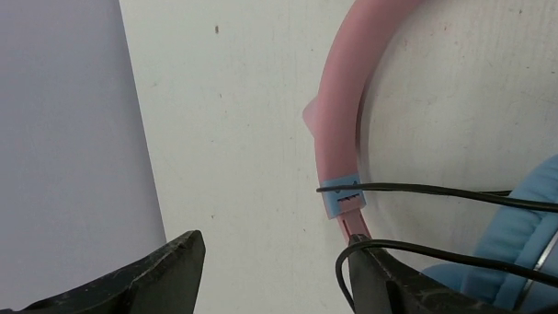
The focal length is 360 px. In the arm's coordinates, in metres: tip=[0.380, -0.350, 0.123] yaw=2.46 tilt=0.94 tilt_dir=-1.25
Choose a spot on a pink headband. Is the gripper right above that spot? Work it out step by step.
Pink headband: at (335, 114)
Spot straight below the gripper: (408, 182)
Offset right in the picture ~ -0.036 m
Offset up in the picture ~ 0.036 m
Picture right, in the arm's axes = (cos(yaw), sin(yaw)) = (cos(2.46), sin(2.46)) = (-0.777, 0.630)
Picture up, in the arm's axes = (-sin(yaw), cos(yaw)) = (-0.630, -0.777)
Move = offset right * picture right + offset up * picture up = -0.036 * (-0.777, 0.630) + 0.036 * (-0.630, -0.777) = (0.005, -0.051) m
Goal = tip + move = (0.380, -0.350) + (0.005, -0.051) = (0.385, -0.401) m
Length of the move = sqrt(0.005**2 + (-0.051)**2) = 0.051 m
Lined up (within 0.02 m)? 0.051 >= 0.02, so no
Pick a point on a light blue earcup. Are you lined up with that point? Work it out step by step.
Light blue earcup: at (536, 185)
Spot straight below the gripper: (408, 182)
Offset right in the picture ~ 0.075 m
Offset up in the picture ~ 0.038 m
Picture right, in the arm's axes = (cos(yaw), sin(yaw)) = (cos(2.46), sin(2.46)) = (-0.777, 0.630)
Picture up, in the arm's axes = (-sin(yaw), cos(yaw)) = (-0.630, -0.777)
Move = offset right * picture right + offset up * picture up = 0.075 * (-0.777, 0.630) + 0.038 * (-0.630, -0.777) = (-0.082, 0.018) m
Goal = tip + move = (0.380, -0.350) + (-0.082, 0.018) = (0.298, -0.332) m
Length of the move = sqrt((-0.082)**2 + 0.018**2) = 0.084 m
Lined up (within 0.02 m)? 0.084 >= 0.02, so no
